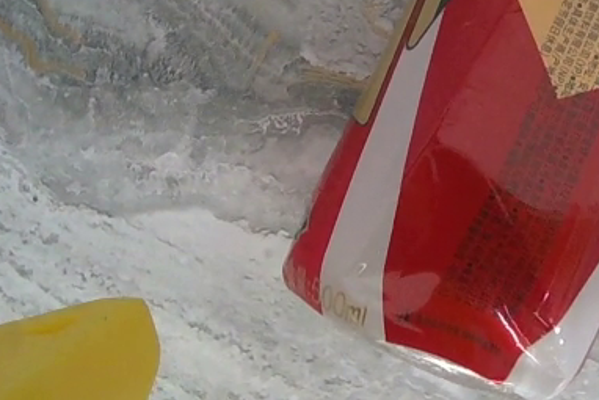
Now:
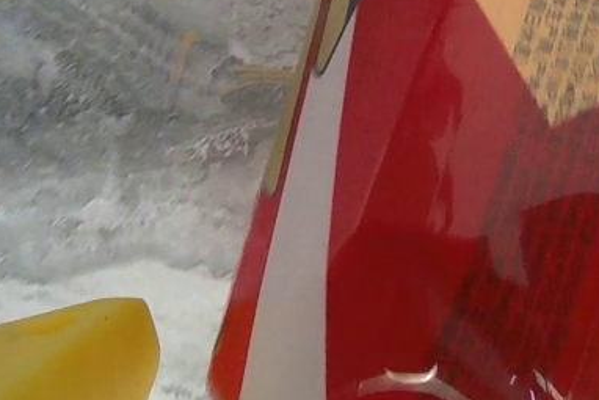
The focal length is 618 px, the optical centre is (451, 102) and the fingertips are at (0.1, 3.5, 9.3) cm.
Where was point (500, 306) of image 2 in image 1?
[511, 215]
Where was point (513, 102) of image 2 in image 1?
[537, 80]
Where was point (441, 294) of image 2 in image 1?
[474, 199]
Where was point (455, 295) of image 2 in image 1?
[483, 202]
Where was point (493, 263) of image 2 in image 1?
[510, 184]
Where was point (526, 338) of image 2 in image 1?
[523, 243]
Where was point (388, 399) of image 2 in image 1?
[426, 270]
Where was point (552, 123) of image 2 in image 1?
[559, 97]
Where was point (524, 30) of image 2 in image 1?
[549, 36]
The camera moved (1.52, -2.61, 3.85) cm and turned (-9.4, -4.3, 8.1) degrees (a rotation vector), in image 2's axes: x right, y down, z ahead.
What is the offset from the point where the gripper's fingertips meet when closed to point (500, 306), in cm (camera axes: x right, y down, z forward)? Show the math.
Match in image 1: (511, 215)
Lens distortion: small
Without the rotation = (511, 215) rotated by (9.4, 4.3, -8.1) degrees = (565, 101)
Shift in y = 101 − 306 = -205 px
Pixels from centre = 101 − 102 = -1 px
Depth = (focal length × move down − pixels from centre × move ahead) / shift = (618 × (-2.61) − (-1) × 3.85) / (-205) = (-1612.98 − (-3.85)) / (-205) = -1609.13 / (-205) = 7.8 cm
Right of the camera = (x − centre x) × depth / focal length = (500 − 451) × 7.8 / 618 = 0.6 cm
Down from the camera = (y − centre y) × depth / focal length = (306 − 102) × 7.8 / 618 = 2.6 cm
From the fingertips = (right, down, depth) − fingertips = (0.6, 2.6, 7.8) − (0.1, 3.5, 9.3) = (0.5, -0.9, -1.5) cm
Between the fingers? maybe
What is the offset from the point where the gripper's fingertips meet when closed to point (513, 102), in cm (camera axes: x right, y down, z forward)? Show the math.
Match in image 1: (537, 80)
Lens distortion: small
Without the rotation = (537, 80) rotated by (9.4, 4.3, -8.1) degrees = (576, -40)
Shift in y = -40 − 102 = -142 px
Pixels from centre = -40 − 102 = -142 px
Depth = (focal length × move down − pixels from centre × move ahead) / shift = (618 × (-2.61) − (-142) × 3.85) / (-142) = (-1612.98 − (-546.7)) / (-142) = -1066.28 / (-142) = 7.5 cm
Right of the camera = (x − centre x) × depth / focal length = (513 − 451) × 7.5 / 618 = 0.8 cm
Down from the camera = (y − centre y) × depth / focal length = (102 − 102) × 7.5 / 618 = 0.0 cm
From the fingertips = (right, down, depth) − fingertips = (0.8, 0.0, 7.5) − (0.1, 3.5, 9.3) = (0.7, -3.5, -1.8) cm
Between the fingers? no
